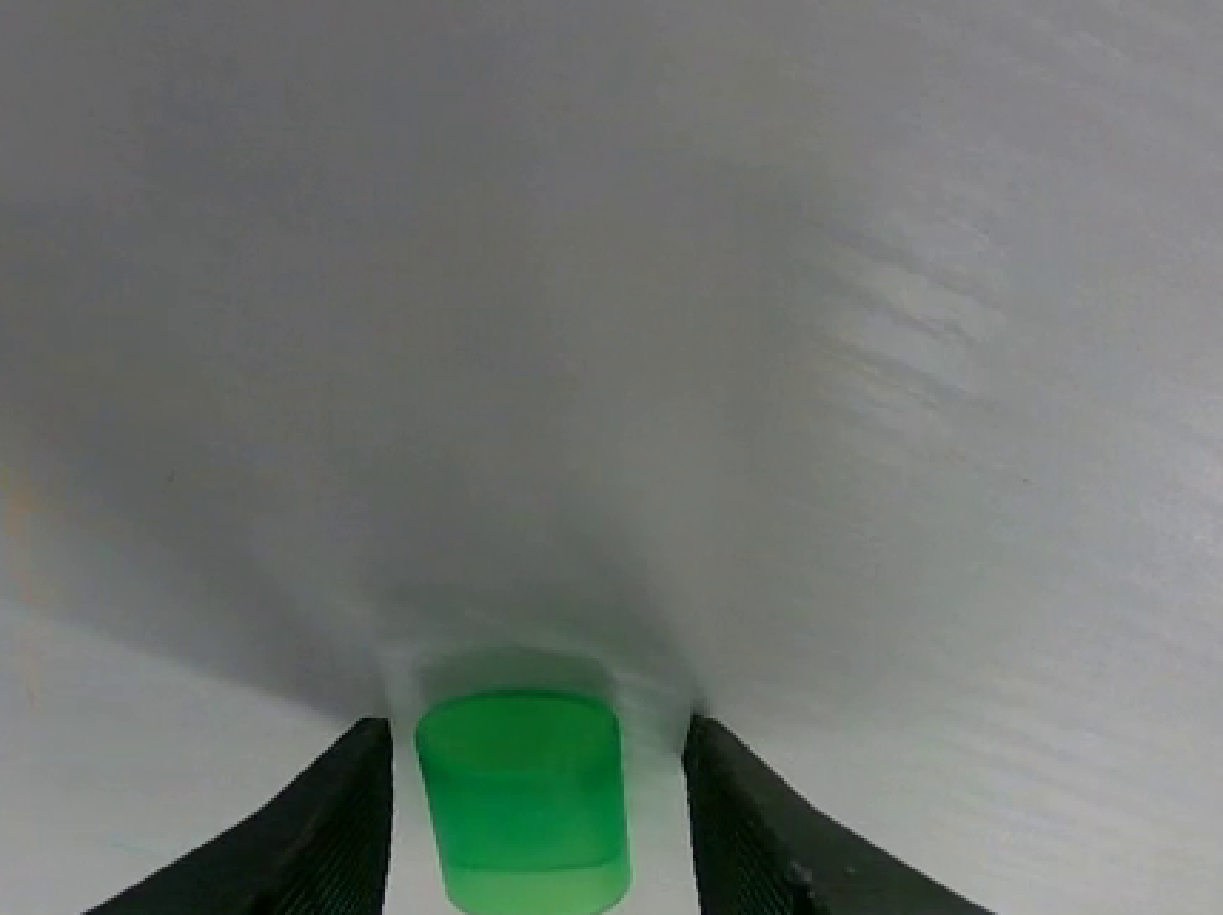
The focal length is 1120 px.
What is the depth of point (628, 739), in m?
0.151
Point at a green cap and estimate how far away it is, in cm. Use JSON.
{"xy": [520, 765], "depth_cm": 13.8}
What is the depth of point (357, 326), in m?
0.113
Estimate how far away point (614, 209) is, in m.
0.104
